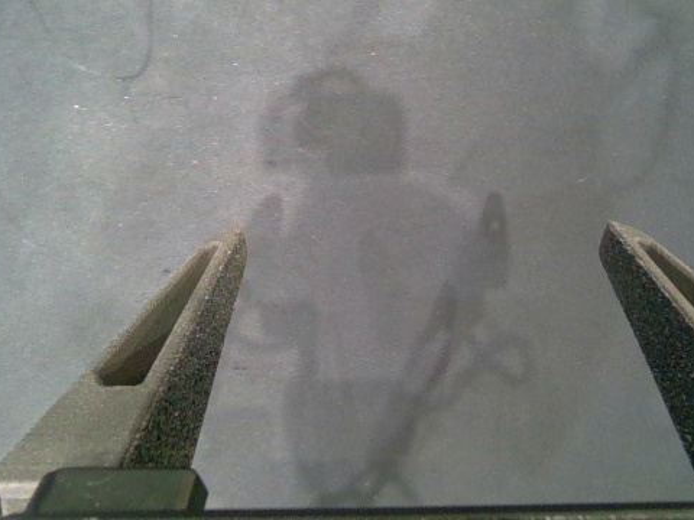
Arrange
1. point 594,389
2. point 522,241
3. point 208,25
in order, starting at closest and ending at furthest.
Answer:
1. point 208,25
2. point 522,241
3. point 594,389

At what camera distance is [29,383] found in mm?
239

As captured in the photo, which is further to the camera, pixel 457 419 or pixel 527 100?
pixel 457 419

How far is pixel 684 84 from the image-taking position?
0.641 feet

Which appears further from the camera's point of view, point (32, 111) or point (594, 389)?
point (594, 389)

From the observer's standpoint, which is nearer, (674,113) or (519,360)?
(674,113)

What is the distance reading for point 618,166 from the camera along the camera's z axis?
0.21 meters

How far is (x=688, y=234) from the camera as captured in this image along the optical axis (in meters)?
0.22

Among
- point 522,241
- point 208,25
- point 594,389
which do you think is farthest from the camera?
point 594,389

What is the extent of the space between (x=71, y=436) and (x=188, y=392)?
0.02 meters

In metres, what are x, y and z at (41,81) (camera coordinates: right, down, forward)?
(-0.122, -0.071, 0.197)

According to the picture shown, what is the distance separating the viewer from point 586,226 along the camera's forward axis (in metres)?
0.21

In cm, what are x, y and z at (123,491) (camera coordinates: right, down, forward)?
(-3.0, 3.1, 6.5)

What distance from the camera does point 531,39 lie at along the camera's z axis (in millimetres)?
191

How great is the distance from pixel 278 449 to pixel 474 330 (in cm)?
12.2

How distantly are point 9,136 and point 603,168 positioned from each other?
25.7cm

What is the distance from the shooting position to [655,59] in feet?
0.63

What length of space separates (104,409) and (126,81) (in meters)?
0.16

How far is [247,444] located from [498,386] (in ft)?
0.44

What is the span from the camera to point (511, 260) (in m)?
0.22

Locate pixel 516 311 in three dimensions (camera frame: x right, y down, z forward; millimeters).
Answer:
(85, 26, 228)

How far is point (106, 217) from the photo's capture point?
214 mm

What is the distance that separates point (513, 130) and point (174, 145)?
0.482 feet
